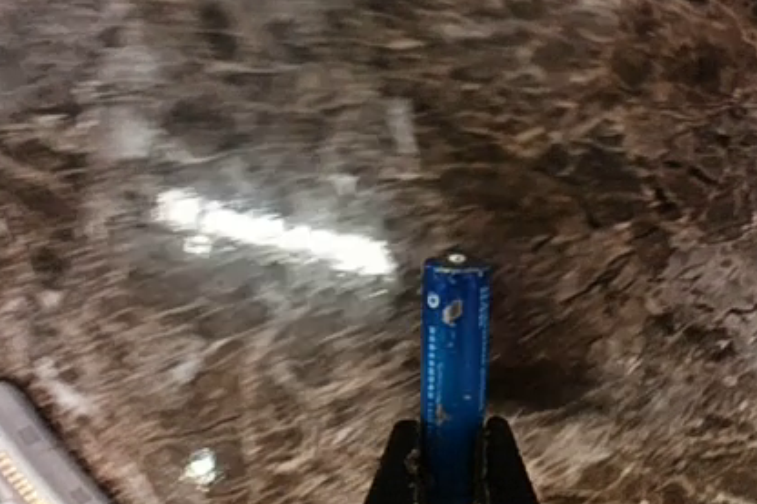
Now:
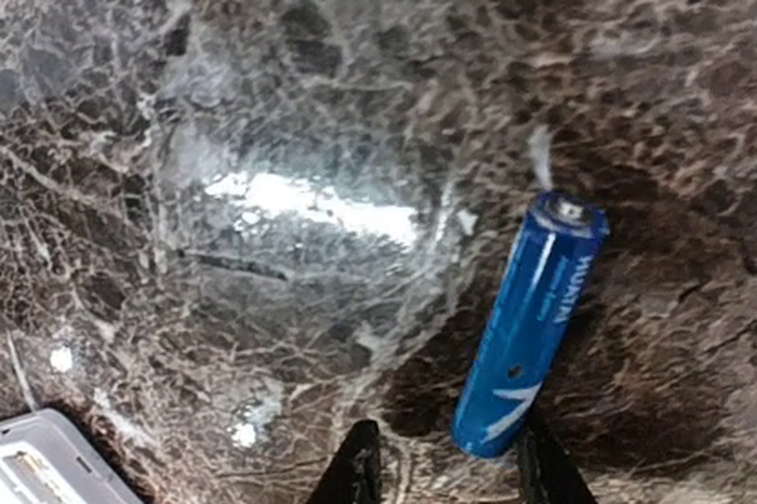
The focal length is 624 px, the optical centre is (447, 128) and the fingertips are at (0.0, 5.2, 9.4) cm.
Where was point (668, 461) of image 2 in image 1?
[543, 411]
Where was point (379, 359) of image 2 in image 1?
[282, 311]
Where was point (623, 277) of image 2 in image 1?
[479, 231]
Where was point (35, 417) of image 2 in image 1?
out of view
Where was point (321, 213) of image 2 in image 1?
[229, 180]
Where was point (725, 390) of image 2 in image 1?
[585, 340]
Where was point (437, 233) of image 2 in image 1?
[324, 194]
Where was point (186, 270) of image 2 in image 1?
[118, 237]
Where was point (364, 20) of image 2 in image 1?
[264, 16]
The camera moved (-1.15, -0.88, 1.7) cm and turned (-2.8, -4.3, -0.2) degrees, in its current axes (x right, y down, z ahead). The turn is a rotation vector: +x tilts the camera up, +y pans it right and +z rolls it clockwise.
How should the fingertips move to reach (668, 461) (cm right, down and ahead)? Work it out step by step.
In image 1: (543, 411)
Lens distortion: too large to triangulate
Estimated depth ~ 9.1 cm
Right of the camera ~ 3.7 cm
Down from the camera ~ 5.6 cm
Offset = (right, down, depth) - fingertips = (3.7, 5.6, 9.1) - (0.0, 5.2, 9.4) = (3.7, 0.4, -0.3) cm
Between the fingers? maybe
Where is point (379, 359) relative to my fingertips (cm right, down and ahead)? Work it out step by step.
In image 1: (282, 311)
Lens distortion: small
With the camera's turn undone = (282, 311) rotated by (2.8, 4.3, 0.2) degrees = (332, 275)
Disparity in y = 275 - 359 = -84 px
Pixels from centre = 275 - 128 = 147 px
Depth = (focal length * move down - pixels from centre * move ahead) / disparity = (624 * (-0.88) - 147 * 1.7) / (-84) = (-549.12 - 249.9) / (-84) = -799.02 / (-84) = 9.5 cm
Right of the camera ~ -1.1 cm
Down from the camera ~ 3.7 cm
Offset = (right, down, depth) - fingertips = (-1.1, 3.7, 9.5) - (0.0, 5.2, 9.4) = (-1.1, -1.5, 0.1) cm
Between the fingers? maybe
